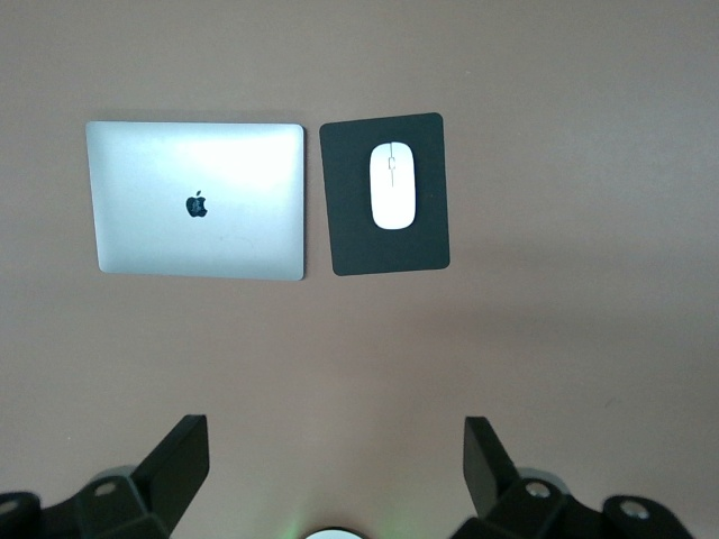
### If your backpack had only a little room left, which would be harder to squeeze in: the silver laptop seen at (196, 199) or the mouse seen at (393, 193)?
the silver laptop

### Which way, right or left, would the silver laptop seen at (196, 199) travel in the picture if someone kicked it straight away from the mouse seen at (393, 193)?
left

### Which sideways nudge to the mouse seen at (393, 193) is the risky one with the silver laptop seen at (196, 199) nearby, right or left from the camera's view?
left

